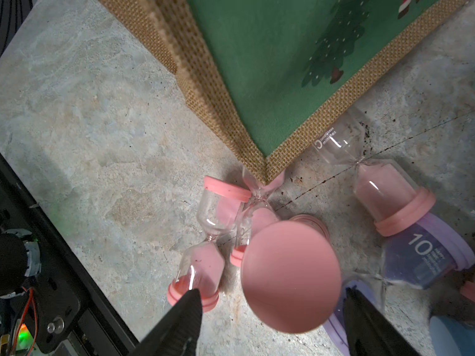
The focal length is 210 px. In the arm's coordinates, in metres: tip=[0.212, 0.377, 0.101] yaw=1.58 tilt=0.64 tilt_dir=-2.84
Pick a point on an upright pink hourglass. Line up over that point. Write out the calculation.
Upright pink hourglass: pixel (290, 276)
Going straight down, the gripper lands at: (270, 302)
Gap right in the image ≈ 0.009 m
Gap up in the image ≈ 0.013 m
Image right, in the arm's axes = (cos(yaw), sin(yaw)) = (cos(1.58), sin(1.58)) = (-0.009, 1.000)
Image up, in the arm's axes = (-sin(yaw), cos(yaw)) = (-1.000, -0.009)
Move = gap right × image right + gap up × image up = 0.009 × (-0.009, 1.000) + 0.013 × (-1.000, -0.009) = (-0.013, 0.009) m
New position = tip + move = (0.212, 0.377) + (-0.013, 0.009) = (0.199, 0.386) m
Length of the move = √((-0.013)² + 0.009²) = 0.016 m
Lined up before the move (within 0.02 m)? 0.016 < 0.02, so yes
